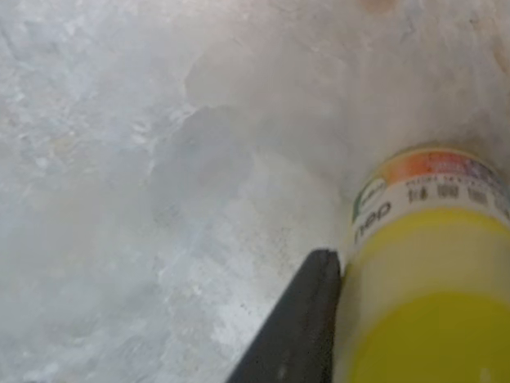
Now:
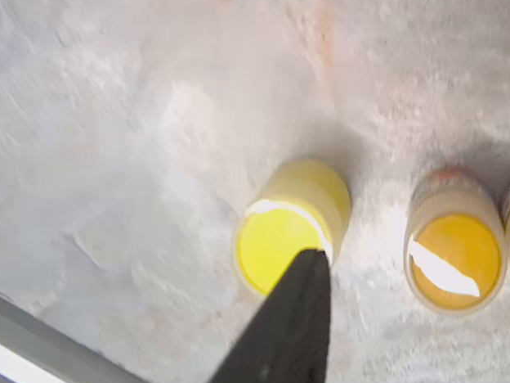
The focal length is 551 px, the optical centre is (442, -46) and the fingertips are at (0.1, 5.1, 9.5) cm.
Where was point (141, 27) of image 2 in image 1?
[193, 41]
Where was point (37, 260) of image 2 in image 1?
out of view
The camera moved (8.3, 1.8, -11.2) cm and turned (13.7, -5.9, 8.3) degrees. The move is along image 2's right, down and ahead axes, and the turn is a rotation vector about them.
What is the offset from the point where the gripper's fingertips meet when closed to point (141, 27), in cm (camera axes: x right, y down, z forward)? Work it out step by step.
In image 1: (193, 41)
Lens distortion: small
Without the rotation = (193, 41) rotated by (-13.7, 5.9, -8.3) degrees = (268, 211)
Parallax in y = 211 - 27 = 184 px
Pixels from centre = 211 - (-46) = 257 px
Depth = (focal length * move down - pixels from centre * move ahead) / parallax = (551 * 1.8 - 257 * (-11.2)) / 184 = (991.8 - (-2878.4)) / 184 = 3870.2 / 184 = 21.0 cm
Right of the camera ≈ -11.5 cm
Down from the camera ≈ 2.6 cm
From the fingertips = (right, down, depth) - fingertips = (-11.5, 2.6, 21.0) - (0.1, 5.1, 9.5) = (-11.6, -2.5, 11.5) cm
If I closed now, would that point be between the fingertips? no
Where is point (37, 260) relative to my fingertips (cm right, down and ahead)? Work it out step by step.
In image 1: out of view, so can't triangulate
Depth by eye ≈ 20.7 cm
Right of the camera ≈ -15.3 cm
Down from the camera ≈ 10.7 cm
From the fingertips = (right, down, depth) - fingertips = (-15.3, 10.7, 20.7) - (0.1, 5.1, 9.5) = (-15.4, 5.6, 11.2) cm
If I closed now, would that point be between the fingertips? no
